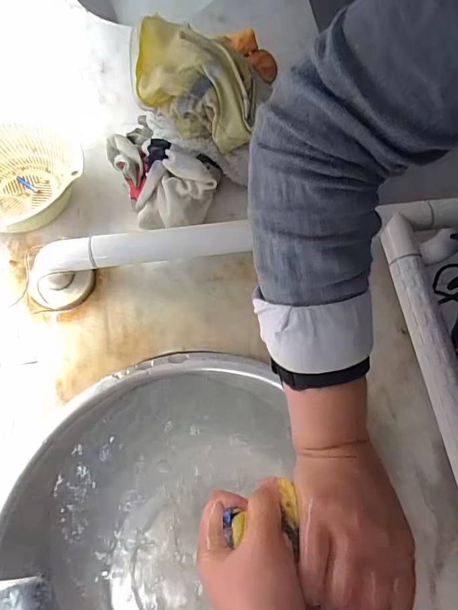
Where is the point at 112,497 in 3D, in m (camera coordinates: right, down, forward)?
(-0.122, 0.202, 0.429)

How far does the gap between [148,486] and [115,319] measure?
0.190 meters

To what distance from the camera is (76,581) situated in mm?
402

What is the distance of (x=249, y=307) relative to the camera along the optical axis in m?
0.490

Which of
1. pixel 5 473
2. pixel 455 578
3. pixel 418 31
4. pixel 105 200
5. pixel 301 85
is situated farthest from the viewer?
pixel 105 200

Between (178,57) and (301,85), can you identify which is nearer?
(301,85)

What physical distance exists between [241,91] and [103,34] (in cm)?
41.6

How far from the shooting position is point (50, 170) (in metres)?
0.564

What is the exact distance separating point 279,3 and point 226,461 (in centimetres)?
82.7

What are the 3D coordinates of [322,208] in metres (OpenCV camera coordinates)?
(0.055, -0.056, 0.237)

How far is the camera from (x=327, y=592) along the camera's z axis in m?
0.230

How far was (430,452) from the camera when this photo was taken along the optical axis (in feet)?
1.398

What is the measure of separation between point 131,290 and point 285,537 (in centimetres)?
33.6

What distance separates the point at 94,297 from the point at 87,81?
0.399 meters

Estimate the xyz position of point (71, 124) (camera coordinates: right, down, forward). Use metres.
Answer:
(-0.295, -0.339, 0.774)

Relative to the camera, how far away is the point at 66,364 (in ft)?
1.547

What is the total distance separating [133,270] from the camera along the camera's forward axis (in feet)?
1.672

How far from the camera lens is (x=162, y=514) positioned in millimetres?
427

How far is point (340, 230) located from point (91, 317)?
34.3 centimetres

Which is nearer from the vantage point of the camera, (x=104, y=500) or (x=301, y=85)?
(x=301, y=85)

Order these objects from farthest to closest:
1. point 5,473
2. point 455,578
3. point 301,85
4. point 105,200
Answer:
1. point 105,200
2. point 5,473
3. point 455,578
4. point 301,85

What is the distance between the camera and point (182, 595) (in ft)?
1.327
